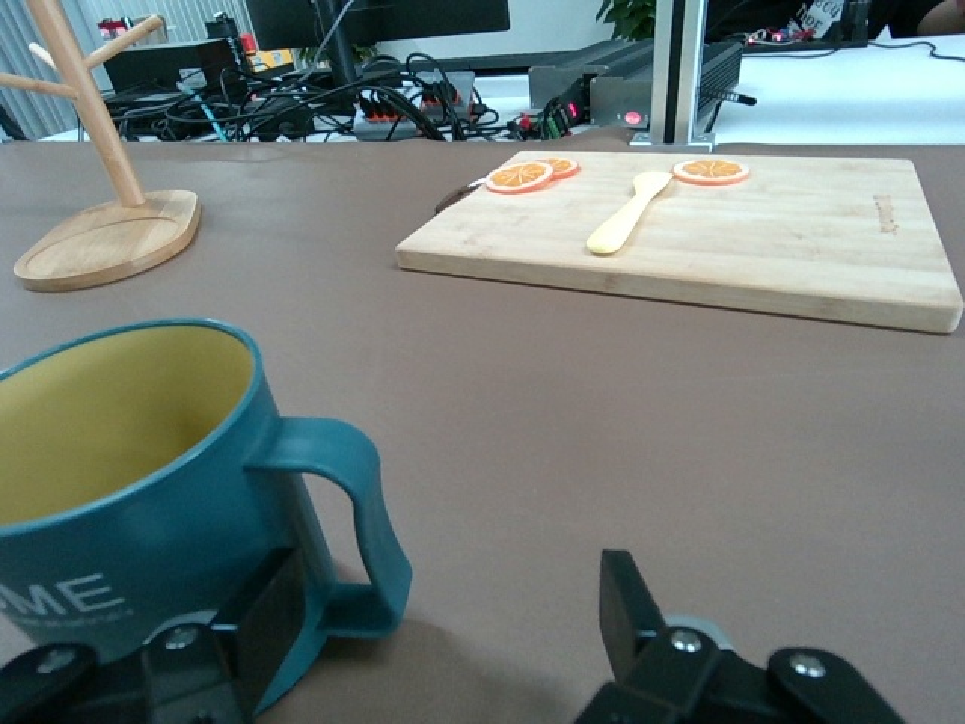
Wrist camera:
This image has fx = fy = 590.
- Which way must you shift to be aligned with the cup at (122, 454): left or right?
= left
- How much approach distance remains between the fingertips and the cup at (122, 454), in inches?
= 1.1
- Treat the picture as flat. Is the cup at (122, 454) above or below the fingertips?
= above
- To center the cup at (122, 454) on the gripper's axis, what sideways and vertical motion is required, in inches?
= 4.3 to the left, then 1.3 up
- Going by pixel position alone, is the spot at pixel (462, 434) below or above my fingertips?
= above
